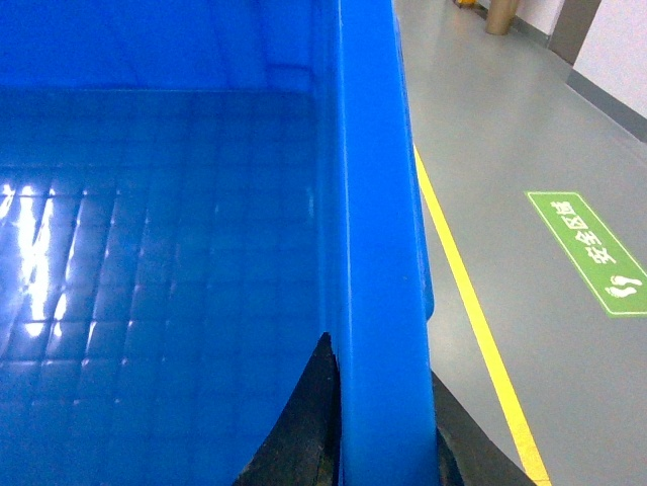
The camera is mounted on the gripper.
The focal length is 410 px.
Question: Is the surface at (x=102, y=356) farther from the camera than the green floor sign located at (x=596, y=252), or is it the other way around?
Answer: the green floor sign located at (x=596, y=252)

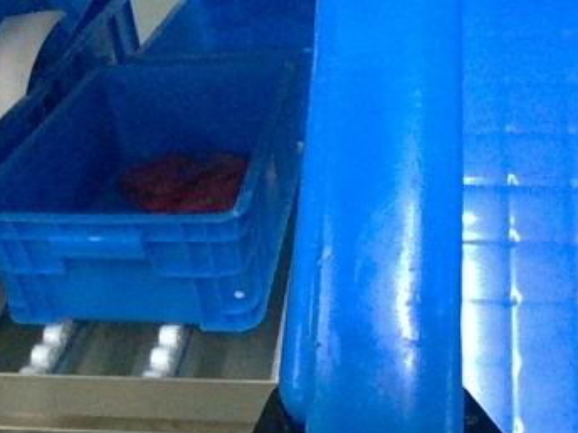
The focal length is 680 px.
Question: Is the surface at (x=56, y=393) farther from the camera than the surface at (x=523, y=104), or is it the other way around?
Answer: the surface at (x=56, y=393)

